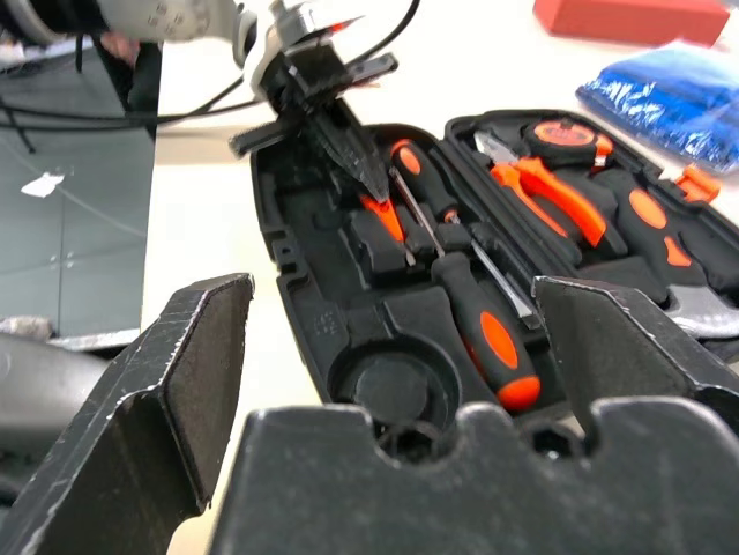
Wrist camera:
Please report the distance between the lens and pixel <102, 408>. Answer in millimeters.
56 mm
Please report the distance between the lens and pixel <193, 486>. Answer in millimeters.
66 mm
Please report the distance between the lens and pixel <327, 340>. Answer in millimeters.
214 mm
